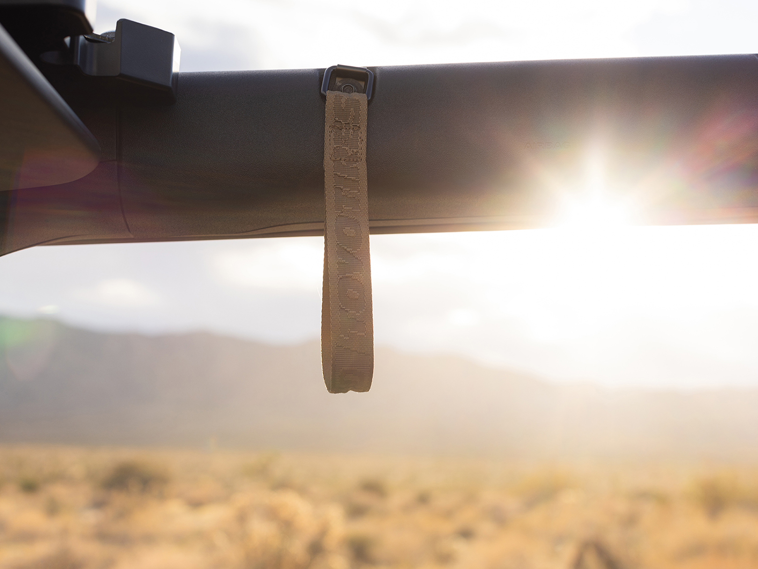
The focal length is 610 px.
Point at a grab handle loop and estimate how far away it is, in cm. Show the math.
Position in the image: (348, 234)
Opposite edges: (348, 68), (348, 390)
Apparent span = 390 - 68 = 322 px
Real span: about 17.5 cm
Depth = focal length * real span / apparent span = 610 * 17.5 / 322 = 33.2 cm
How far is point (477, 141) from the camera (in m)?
0.35
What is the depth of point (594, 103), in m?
0.35
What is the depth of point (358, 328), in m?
0.32
